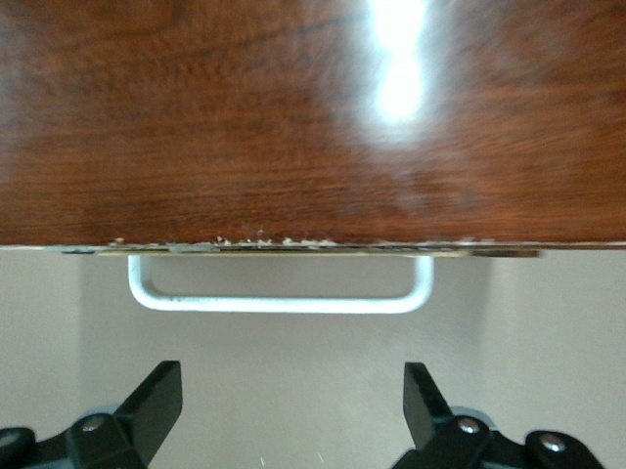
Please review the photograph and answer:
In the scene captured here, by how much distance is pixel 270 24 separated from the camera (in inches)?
5.99

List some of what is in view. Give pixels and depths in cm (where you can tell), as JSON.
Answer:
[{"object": "drawer", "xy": [293, 246], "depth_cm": 15.5}, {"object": "white handle", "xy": [281, 305]}]

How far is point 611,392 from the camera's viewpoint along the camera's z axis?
33.5 cm

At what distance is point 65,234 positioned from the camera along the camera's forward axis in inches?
6.15

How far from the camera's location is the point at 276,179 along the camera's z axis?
15.1 centimetres

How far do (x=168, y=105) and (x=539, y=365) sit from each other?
1.197 feet

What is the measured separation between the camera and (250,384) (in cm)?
36.2

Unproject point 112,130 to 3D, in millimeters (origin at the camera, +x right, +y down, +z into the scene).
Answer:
(-84, -45, 156)

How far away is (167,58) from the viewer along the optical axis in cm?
15.5

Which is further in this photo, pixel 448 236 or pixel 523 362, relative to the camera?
pixel 523 362

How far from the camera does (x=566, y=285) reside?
341 mm

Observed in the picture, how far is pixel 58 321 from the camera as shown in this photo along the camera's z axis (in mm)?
379

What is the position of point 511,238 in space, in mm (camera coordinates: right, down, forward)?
(74, 0, 143)

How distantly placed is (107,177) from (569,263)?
0.371 m

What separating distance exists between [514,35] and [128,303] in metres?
0.376

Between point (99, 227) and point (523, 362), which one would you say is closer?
point (99, 227)

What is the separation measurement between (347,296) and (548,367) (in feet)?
0.630
